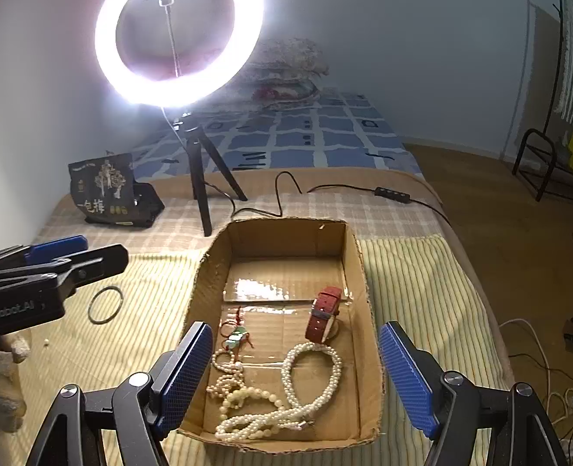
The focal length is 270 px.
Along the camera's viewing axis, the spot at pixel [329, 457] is 0.178 m out.
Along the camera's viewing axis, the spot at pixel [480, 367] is 0.219 m out.
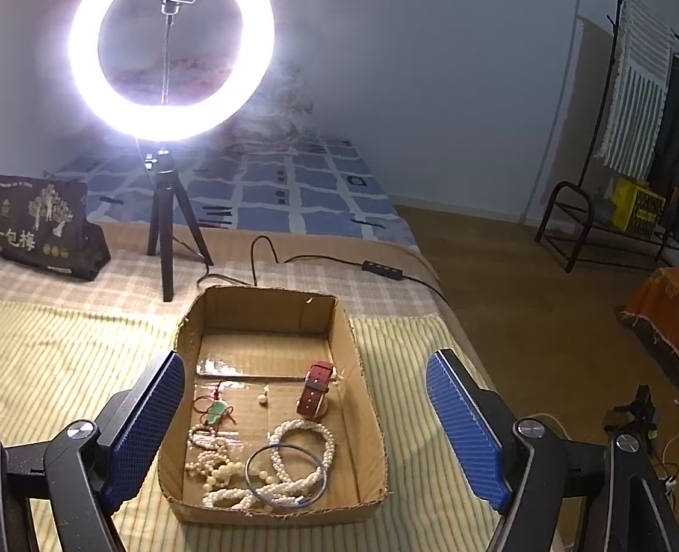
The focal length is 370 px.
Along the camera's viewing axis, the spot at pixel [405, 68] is 1.534 m out.
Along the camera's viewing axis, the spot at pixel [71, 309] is 0.396 m out.
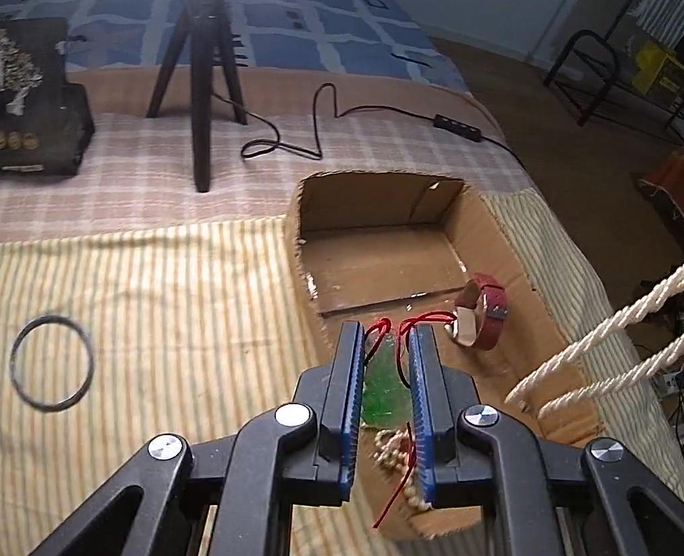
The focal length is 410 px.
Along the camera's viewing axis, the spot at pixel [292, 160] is 0.409 m out.
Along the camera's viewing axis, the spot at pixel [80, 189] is 0.317 m out.
